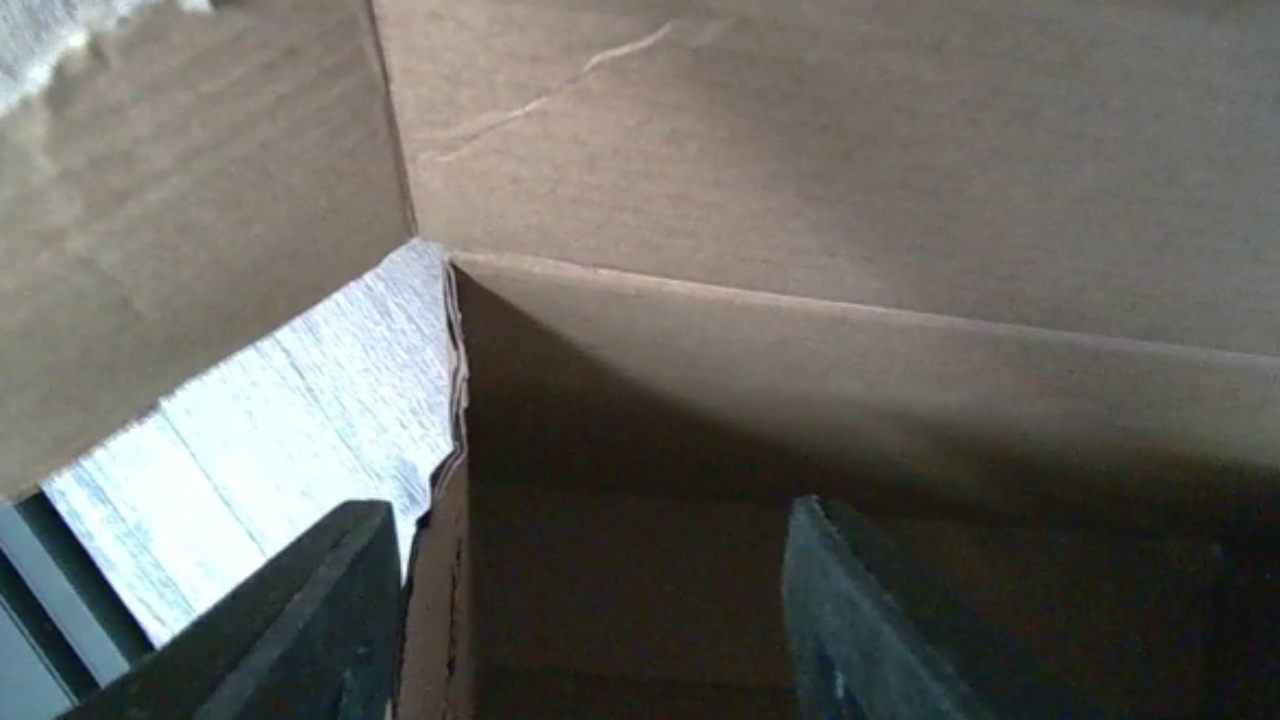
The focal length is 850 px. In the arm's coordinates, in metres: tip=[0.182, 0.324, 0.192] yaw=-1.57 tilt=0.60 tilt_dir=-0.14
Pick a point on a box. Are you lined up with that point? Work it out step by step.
Box: at (867, 203)
Spot straight below the gripper: (537, 441)
Gap right in the image ≈ 0.026 m
Gap up in the image ≈ 0.037 m
Image right, in the arm's axes = (cos(yaw), sin(yaw)) = (cos(-1.57), sin(-1.57)) = (0.001, -1.000)
Image up, in the arm's axes = (-sin(yaw), cos(yaw)) = (1.000, 0.001)
Move = gap right * image right + gap up * image up = 0.026 * (0.001, -1.000) + 0.037 * (1.000, 0.001) = (0.037, -0.026) m
New position = tip + move = (0.182, 0.324) + (0.037, -0.026) = (0.219, 0.298) m
Length of the move = sqrt(0.037^2 + (-0.026)^2) = 0.045 m
Lined up (within 0.02 m)? 0.045 >= 0.02, so no
